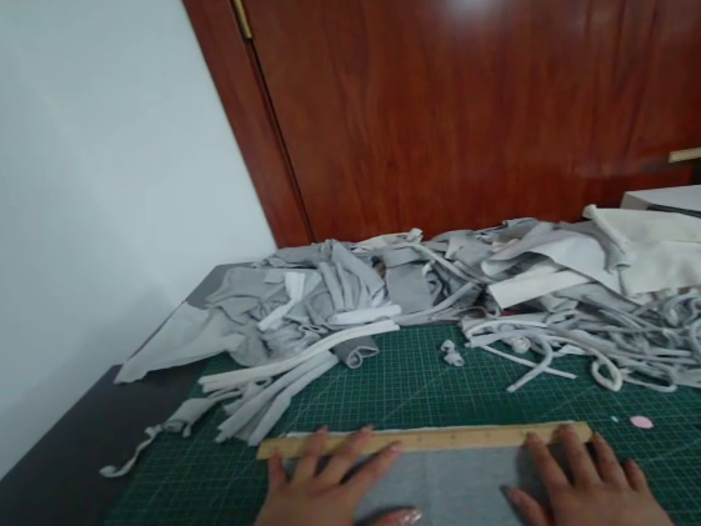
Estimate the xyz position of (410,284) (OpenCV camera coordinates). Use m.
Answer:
(0.101, 0.047, 0.643)

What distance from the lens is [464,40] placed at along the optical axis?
673 millimetres

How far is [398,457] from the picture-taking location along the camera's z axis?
1.237ft

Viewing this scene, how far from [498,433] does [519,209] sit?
0.655m

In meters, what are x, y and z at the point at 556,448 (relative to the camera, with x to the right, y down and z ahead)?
(0.187, 0.224, 0.348)

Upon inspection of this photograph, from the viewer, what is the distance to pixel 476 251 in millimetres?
655

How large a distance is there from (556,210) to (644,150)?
220 millimetres

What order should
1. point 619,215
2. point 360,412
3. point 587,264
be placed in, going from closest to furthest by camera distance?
point 360,412 < point 587,264 < point 619,215

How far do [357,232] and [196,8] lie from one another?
594 mm

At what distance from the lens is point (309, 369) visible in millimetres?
511

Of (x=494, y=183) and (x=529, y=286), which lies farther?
(x=494, y=183)

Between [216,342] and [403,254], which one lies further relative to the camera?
[403,254]

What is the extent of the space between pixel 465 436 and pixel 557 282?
10.95 inches

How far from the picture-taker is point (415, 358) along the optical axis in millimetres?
515

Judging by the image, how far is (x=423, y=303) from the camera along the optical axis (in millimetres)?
621

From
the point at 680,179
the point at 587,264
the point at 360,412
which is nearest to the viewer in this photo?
the point at 360,412

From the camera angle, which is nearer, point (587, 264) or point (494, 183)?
point (587, 264)

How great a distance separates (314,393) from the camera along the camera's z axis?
484 mm

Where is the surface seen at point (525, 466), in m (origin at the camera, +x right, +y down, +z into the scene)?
(0.158, 0.244, 0.349)

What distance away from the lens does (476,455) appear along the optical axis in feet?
1.211

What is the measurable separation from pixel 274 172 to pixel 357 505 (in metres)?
0.736

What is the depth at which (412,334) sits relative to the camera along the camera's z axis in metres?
0.557

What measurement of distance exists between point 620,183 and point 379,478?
33.61 inches
